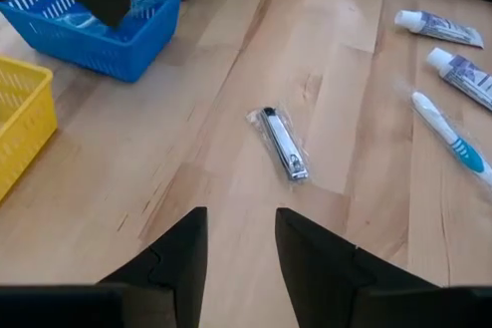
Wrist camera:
Does the toothbrush seen at 465,150 sit on the left-hand side of the gripper in this picture?
nope

In the direction the fingers point, how far is the toothbrush seen at 465,150 ahead of the jaws? (in inches)
about 6.6 inches

